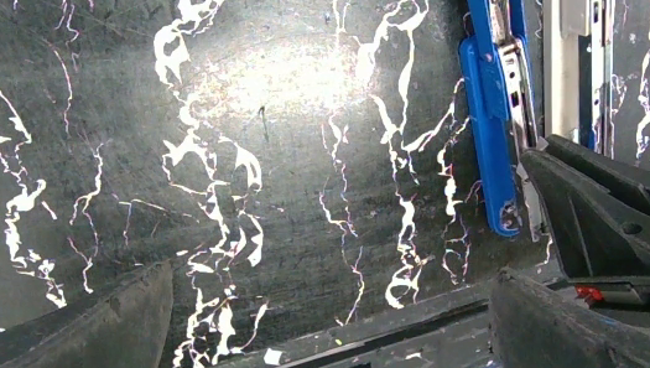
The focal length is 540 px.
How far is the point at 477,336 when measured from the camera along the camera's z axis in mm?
440

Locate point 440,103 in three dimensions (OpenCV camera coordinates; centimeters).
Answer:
(7.2, -5.0, 33.5)

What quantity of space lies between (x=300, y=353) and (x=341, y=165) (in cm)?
14.7

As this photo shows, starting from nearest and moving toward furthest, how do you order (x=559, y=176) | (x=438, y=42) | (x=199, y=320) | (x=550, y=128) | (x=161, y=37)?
(x=161, y=37) < (x=559, y=176) < (x=438, y=42) < (x=199, y=320) < (x=550, y=128)

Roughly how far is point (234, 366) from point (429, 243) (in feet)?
0.529

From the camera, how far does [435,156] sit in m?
0.349

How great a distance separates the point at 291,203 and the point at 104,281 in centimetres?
11.7

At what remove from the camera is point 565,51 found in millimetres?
338

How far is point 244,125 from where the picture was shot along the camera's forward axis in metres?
0.297

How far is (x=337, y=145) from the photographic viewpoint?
12.68 inches

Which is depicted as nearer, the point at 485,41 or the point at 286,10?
the point at 286,10

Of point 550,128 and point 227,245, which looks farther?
point 550,128

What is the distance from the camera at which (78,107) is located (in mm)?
265

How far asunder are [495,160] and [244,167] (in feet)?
0.546

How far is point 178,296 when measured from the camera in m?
0.326

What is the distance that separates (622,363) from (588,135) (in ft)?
1.012

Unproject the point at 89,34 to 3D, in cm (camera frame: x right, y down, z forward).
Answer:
(-10.9, -7.0, 25.4)

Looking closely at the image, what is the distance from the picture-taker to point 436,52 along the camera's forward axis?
0.319 m

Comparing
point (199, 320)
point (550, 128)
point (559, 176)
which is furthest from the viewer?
point (550, 128)

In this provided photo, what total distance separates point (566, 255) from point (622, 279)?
42 millimetres

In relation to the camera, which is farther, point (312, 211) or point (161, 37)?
point (312, 211)

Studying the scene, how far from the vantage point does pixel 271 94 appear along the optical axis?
0.970 feet

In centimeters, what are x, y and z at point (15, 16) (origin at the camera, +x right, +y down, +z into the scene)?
(-13.7, -7.4, 24.2)
